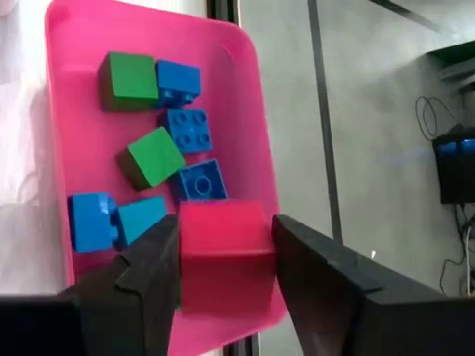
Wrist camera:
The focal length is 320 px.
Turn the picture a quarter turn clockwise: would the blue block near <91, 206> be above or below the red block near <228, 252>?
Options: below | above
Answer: above
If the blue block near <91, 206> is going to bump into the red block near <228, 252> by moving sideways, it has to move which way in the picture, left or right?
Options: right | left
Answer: right
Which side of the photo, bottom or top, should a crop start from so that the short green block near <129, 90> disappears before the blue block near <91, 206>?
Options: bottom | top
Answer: top
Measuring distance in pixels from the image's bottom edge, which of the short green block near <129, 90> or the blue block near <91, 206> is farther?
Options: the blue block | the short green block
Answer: the short green block
